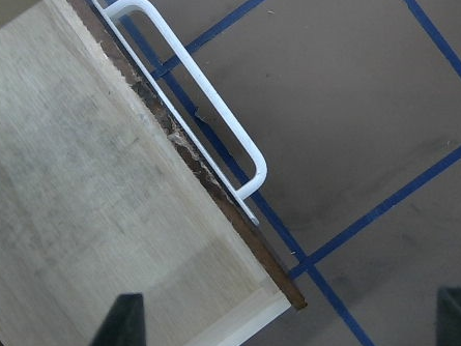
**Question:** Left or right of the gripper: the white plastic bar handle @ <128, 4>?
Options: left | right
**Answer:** left

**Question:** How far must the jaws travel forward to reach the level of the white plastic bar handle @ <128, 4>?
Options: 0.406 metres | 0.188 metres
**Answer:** 0.188 metres

